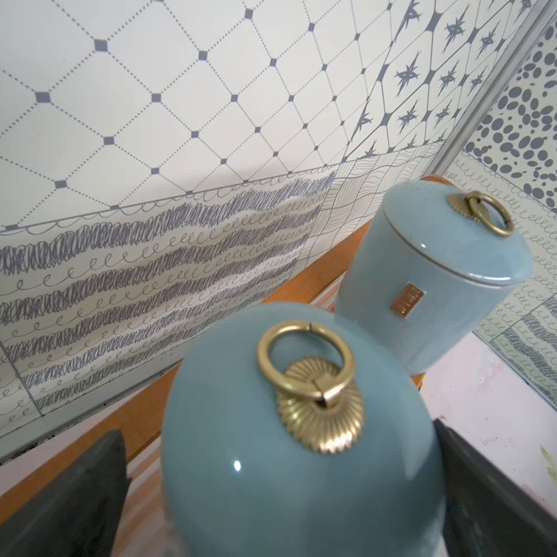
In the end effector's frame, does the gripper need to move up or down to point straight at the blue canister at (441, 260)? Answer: Up.
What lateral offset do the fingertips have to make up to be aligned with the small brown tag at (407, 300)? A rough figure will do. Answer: Right: 6 centimeters.
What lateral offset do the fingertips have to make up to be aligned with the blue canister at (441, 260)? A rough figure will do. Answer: Right: 7 centimeters.
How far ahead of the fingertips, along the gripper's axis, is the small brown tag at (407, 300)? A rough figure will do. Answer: About 7 centimeters.
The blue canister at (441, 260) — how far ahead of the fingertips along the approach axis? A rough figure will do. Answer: About 7 centimeters.
